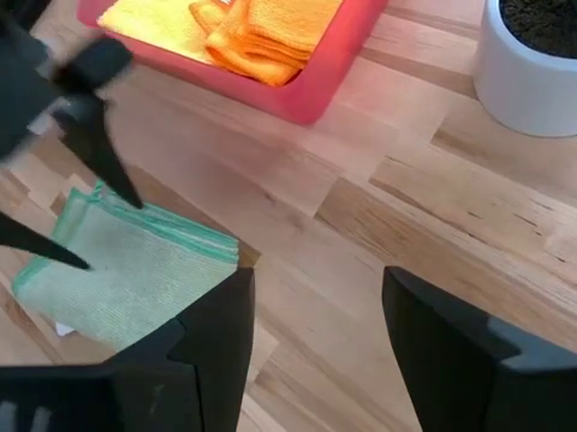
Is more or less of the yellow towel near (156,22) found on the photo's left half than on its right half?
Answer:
more
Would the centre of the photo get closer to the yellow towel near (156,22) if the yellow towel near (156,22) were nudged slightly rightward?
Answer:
yes
